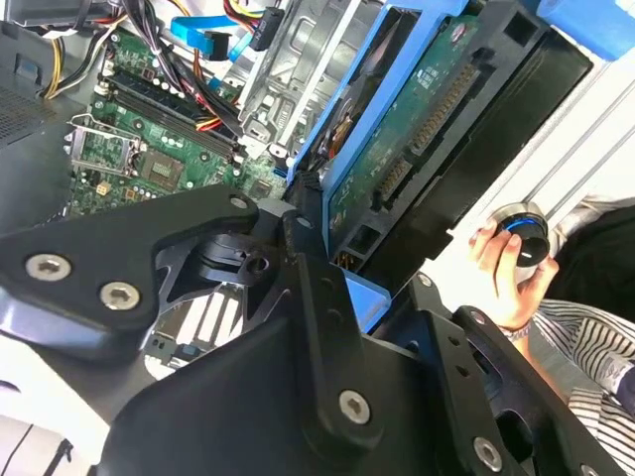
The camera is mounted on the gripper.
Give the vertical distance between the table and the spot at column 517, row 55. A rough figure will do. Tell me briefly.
Relative to the table, the height of the spot at column 517, row 55 is 0.33 meters.
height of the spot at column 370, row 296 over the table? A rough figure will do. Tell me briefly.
Measured up from the table, the spot at column 370, row 296 is at 0.34 meters.
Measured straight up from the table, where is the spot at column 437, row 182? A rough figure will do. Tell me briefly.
Measured up from the table, the spot at column 437, row 182 is at 0.33 meters.
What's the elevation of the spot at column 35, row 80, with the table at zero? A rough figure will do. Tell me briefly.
Relative to the table, the height of the spot at column 35, row 80 is 0.00 meters.
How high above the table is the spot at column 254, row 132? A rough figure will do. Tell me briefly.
Relative to the table, the height of the spot at column 254, row 132 is 0.15 meters.
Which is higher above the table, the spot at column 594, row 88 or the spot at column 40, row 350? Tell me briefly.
The one that's higher is the spot at column 40, row 350.
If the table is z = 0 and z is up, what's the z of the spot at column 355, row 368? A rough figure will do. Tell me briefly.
Relative to the table, the height of the spot at column 355, row 368 is 0.38 meters.
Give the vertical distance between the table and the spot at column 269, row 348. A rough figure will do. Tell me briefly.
Relative to the table, the height of the spot at column 269, row 348 is 0.38 meters.
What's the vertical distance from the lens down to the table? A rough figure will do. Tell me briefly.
The camera is 0.43 meters above the table.
